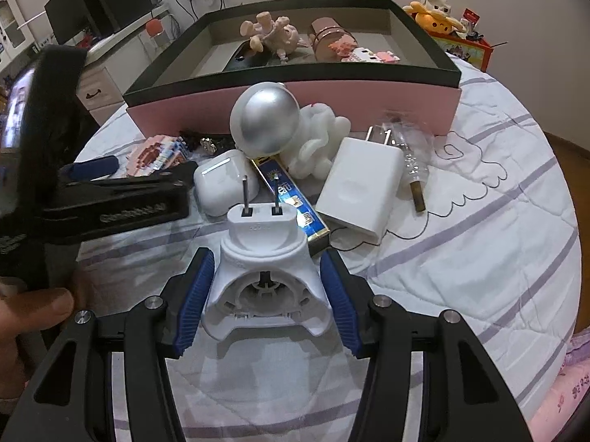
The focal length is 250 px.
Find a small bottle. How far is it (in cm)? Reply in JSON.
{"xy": [414, 173], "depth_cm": 14.0}
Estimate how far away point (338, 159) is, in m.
0.142
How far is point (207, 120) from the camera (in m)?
0.202
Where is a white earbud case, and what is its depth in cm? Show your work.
Location: (226, 185)
Endpoints: (197, 196), (253, 168)
Apparent span = √((253 − 197)² + (196 − 168)²) = 63 px
True span ≈ 4.2 cm
Depth = focal length × true span / apparent span = 250 × 4.2 / 63 = 16.7 cm
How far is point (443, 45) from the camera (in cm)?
63.0
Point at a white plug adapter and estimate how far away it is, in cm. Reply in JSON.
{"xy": [267, 267], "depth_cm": 8.9}
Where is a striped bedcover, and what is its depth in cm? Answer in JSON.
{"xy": [475, 238], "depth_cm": 11.4}
